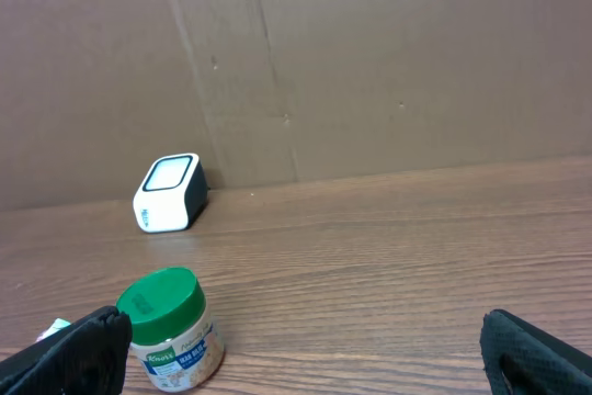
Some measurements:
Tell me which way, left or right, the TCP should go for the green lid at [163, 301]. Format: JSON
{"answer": "left"}

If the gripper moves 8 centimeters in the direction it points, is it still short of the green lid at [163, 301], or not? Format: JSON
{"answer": true}

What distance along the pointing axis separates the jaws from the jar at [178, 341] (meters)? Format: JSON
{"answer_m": 0.130}

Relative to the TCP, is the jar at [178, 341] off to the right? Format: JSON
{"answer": false}

